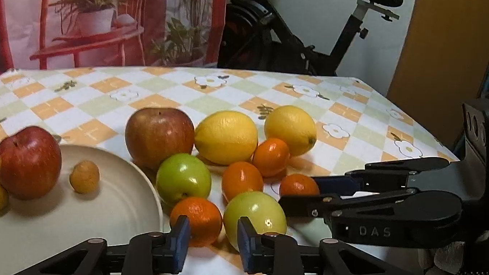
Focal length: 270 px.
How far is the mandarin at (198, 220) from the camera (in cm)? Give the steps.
True span: about 3.9 cm
Edge pixels: (180, 200), (216, 241)
Span in pixels = sqrt((216 - 180)^2 + (241 - 200)^2) = 55 px
Depth = focal length * true span / span in pixels = 270 * 3.9 / 55 = 19.1 cm
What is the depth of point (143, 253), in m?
0.089
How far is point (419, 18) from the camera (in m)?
0.584
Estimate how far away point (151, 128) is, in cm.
23.3
